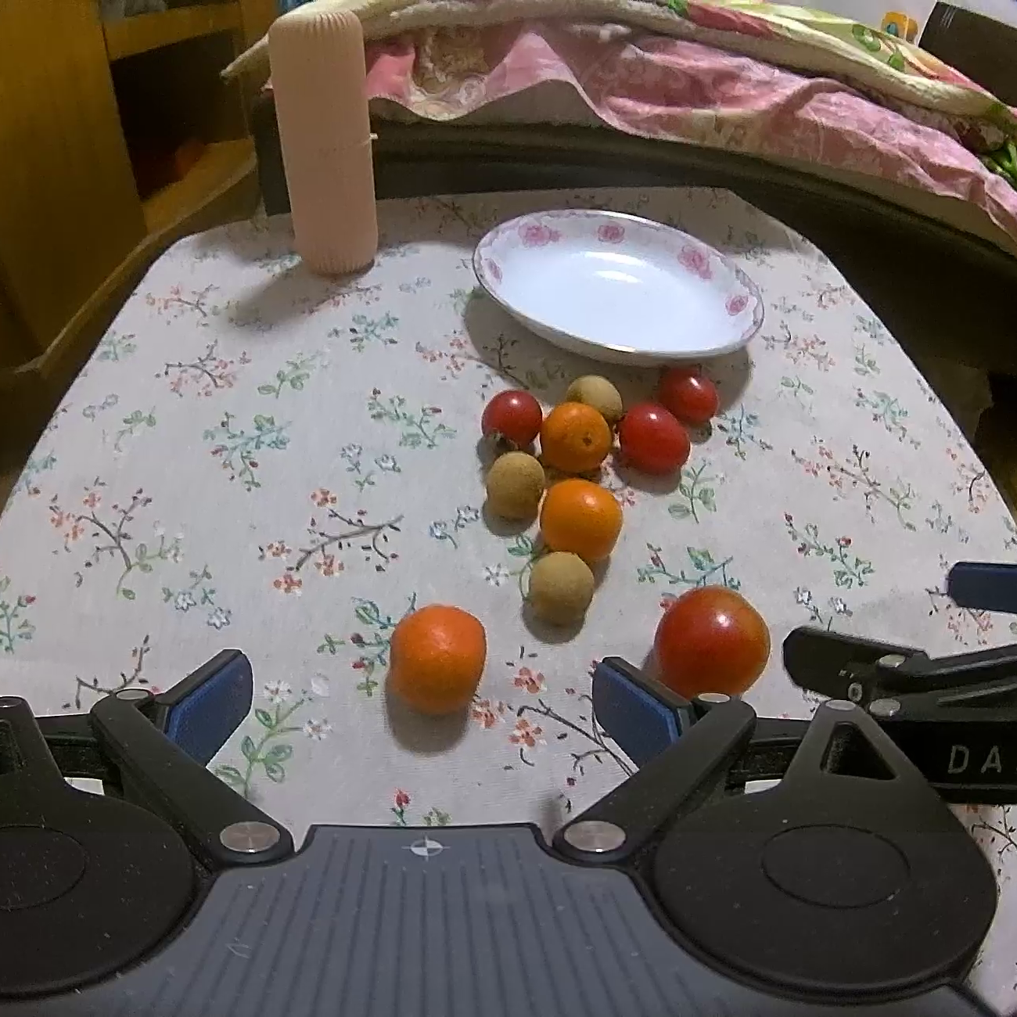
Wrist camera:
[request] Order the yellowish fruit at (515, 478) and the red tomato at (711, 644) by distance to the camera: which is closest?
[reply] red tomato
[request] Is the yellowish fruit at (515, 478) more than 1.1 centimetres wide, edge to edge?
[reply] Yep.
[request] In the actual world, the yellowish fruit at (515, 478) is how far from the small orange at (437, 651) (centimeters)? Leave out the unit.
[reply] 8.8
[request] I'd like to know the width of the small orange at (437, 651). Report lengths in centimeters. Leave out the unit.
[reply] 2.9
